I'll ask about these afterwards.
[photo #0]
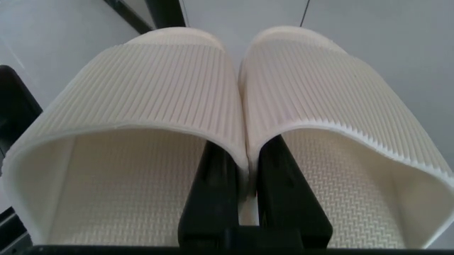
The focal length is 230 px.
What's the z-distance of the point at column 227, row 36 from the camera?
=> 49.8 centimetres
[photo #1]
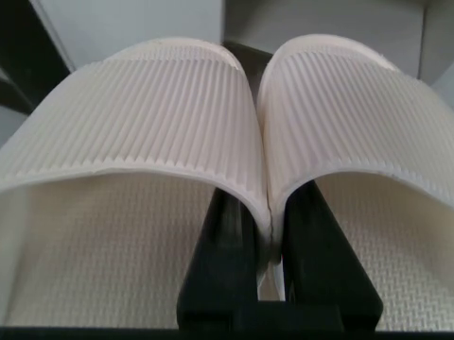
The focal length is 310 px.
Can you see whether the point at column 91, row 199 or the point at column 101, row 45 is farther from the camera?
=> the point at column 101, row 45
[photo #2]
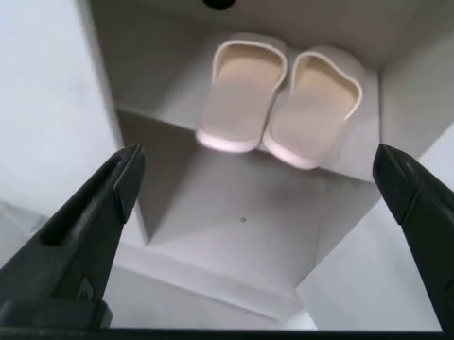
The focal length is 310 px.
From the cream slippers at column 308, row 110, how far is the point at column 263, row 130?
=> 6.2 centimetres
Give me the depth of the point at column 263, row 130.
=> 36.3 centimetres
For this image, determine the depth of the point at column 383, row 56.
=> 44.3 centimetres
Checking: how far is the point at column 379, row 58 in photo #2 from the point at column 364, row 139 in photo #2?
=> 16.6 centimetres
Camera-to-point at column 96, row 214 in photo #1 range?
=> 15.9 centimetres
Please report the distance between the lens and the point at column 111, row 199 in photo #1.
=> 16.0 centimetres
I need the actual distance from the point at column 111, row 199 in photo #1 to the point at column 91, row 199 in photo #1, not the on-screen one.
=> 1.1 centimetres
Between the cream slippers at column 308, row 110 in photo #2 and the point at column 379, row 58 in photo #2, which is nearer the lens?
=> the cream slippers at column 308, row 110 in photo #2
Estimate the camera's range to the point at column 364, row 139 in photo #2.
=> 36.4 centimetres
